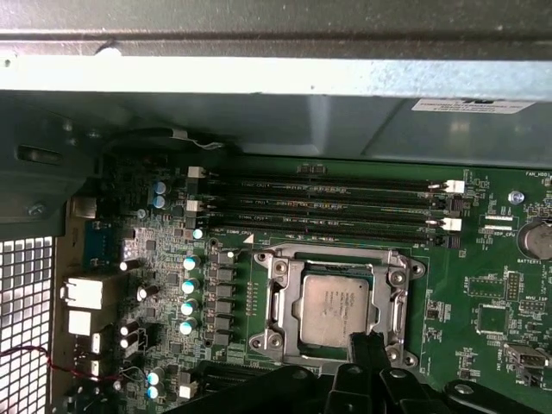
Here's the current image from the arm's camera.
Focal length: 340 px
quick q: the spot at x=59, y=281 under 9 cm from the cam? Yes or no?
No.
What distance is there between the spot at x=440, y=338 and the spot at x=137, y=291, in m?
roughly 0.191 m
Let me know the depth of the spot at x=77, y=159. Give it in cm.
Looks like 16.9 cm.
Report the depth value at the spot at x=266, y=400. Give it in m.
The spot at x=266, y=400 sits about 0.091 m away.
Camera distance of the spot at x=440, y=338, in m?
About 0.199 m from the camera.
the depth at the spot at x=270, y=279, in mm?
Close to 208 mm.
